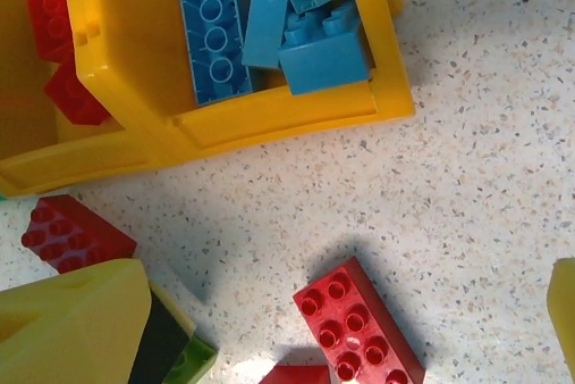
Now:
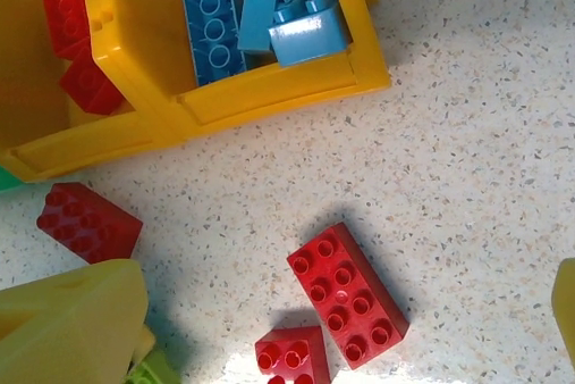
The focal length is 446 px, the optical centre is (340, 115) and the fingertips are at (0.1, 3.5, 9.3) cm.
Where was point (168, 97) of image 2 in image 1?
[163, 118]
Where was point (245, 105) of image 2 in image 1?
[250, 129]
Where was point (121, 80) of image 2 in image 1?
[110, 100]
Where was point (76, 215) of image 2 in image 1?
[64, 233]
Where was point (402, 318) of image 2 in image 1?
[417, 364]
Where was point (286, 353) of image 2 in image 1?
out of view
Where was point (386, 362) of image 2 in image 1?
out of view
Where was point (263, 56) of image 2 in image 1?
[271, 72]
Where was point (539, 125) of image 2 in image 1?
out of view
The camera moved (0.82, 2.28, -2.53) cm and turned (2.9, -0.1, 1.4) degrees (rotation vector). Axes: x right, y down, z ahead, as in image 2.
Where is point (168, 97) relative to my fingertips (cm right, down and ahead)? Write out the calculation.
Match in image 1: (163, 118)
Lens distortion: small
Corrected for the turn = (163, 118) rotated by (-2.9, 0.1, -1.4) degrees = (164, 145)
Parallax in y = 145 - 97 = 48 px
Pixels from centre = 145 - 115 = 30 px
Depth = (focal length * move down - pixels from centre * move ahead) / parallax = (446 * 2.28 - 30 * (-2.53)) / 48 = (1016.88 - (-75.9)) / 48 = 1092.78 / 48 = 22.8 cm
Right of the camera = (x - centre x) * depth / focal length = (168 - 340) * 22.8 / 446 = -8.8 cm
Down from the camera = (y - centre y) * depth / focal length = (97 - 115) * 22.8 / 446 = -0.9 cm
From the fingertips = (right, down, depth) - fingertips = (-8.8, -0.9, 22.8) - (0.1, 3.5, 9.3) = (-8.9, -4.4, 13.5) cm
If I closed now, would that point be between the fingertips? no
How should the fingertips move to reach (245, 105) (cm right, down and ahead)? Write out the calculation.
Match in image 1: (250, 129)
Lens distortion: small
Corrected for the turn = (250, 129) rotated by (-2.9, 0.1, -1.4) degrees = (251, 154)
Parallax in y = 154 - 105 = 49 px
Pixels from centre = 154 - 115 = 39 px
Depth = (focal length * move down - pixels from centre * move ahead) / parallax = (446 * 2.28 - 39 * (-2.53)) / 49 = (1016.88 - (-98.67)) / 49 = 1115.55 / 49 = 22.8 cm
Right of the camera = (x - centre x) * depth / focal length = (245 - 340) * 22.8 / 446 = -4.9 cm
Down from the camera = (y - centre y) * depth / focal length = (105 - 115) * 22.8 / 446 = -0.5 cm
From the fingertips = (right, down, depth) - fingertips = (-4.9, -0.5, 22.8) - (0.1, 3.5, 9.3) = (-5.0, -4.0, 13.5) cm
If I closed now, would that point be between the fingertips? no
